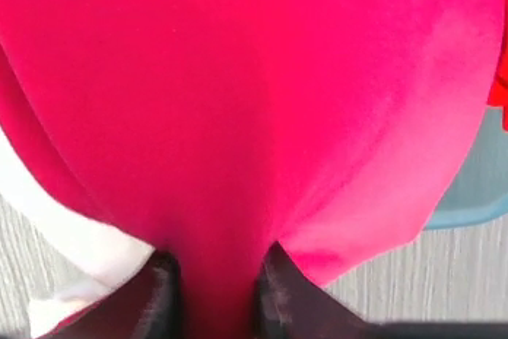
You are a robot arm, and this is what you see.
Need the left-right offset of the cloth at (231, 24) wrt the fingertips.
Answer: 0.3 cm to the right
Along the gripper's pointing direction, how far is the fingertip plane from the cloth at (231, 24)?
Answer: roughly 4.2 cm
